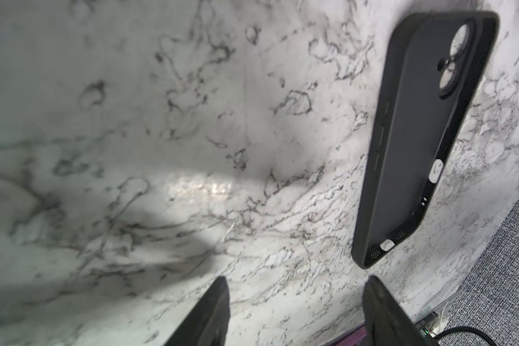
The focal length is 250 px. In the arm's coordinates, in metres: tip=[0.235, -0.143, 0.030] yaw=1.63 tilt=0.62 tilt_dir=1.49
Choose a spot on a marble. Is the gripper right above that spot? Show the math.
Marble: at (156, 63)
Spot straight below the gripper: (259, 245)
Offset right in the image ~ -0.022 m
Offset up in the image ~ 0.077 m
Image right, in the arm's axes = (cos(yaw), sin(yaw)) = (cos(1.63), sin(1.63)) = (-0.059, 0.998)
Image up, in the arm's axes = (-sin(yaw), cos(yaw)) = (-0.998, -0.059)
Move = offset right * image right + offset up * image up = -0.022 * (-0.059, 0.998) + 0.077 * (-0.998, -0.059) = (-0.076, -0.026) m
New position = tip + move = (0.235, -0.143) + (-0.076, -0.026) = (0.159, -0.169) m
Distance to move = sqrt((-0.076)**2 + (-0.026)**2) = 0.080 m
Lined up (within 0.02 m)? 0.080 >= 0.02, so no
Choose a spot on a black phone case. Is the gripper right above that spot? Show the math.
Black phone case: at (419, 114)
Spot straight below the gripper: (259, 245)
Offset right in the image ~ 0.101 m
Offset up in the image ~ 0.035 m
Image right, in the arm's axes = (cos(yaw), sin(yaw)) = (cos(1.63), sin(1.63)) = (-0.059, 0.998)
Image up, in the arm's axes = (-sin(yaw), cos(yaw)) = (-0.998, -0.059)
Move = offset right * image right + offset up * image up = 0.101 * (-0.059, 0.998) + 0.035 * (-0.998, -0.059) = (-0.041, 0.099) m
New position = tip + move = (0.235, -0.143) + (-0.041, 0.099) = (0.194, -0.044) m
Distance to move = sqrt((-0.041)**2 + 0.099**2) = 0.107 m
Lined up (within 0.02 m)? 0.107 >= 0.02, so no
